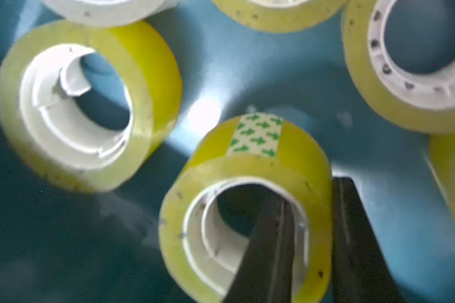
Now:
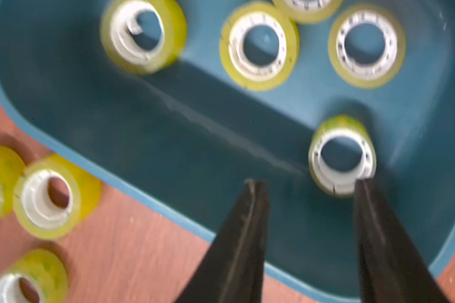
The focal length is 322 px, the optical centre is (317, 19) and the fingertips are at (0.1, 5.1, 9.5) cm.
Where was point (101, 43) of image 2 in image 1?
[1, 124]
